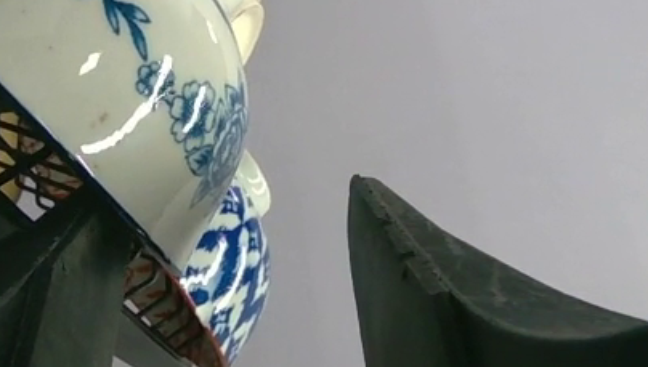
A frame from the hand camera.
- Which of these is closer to the viewer: the point at (48,258) or the point at (499,29)?
- The point at (48,258)
- Find out if the point at (328,327) is farther than 390 millimetres from the camera
- Yes
- farther from camera: the point at (374,122) or the point at (72,95)?
- The point at (374,122)
- Which is farther from the spot the photo was taken from, the point at (74,239) or the point at (388,72)?
- The point at (388,72)
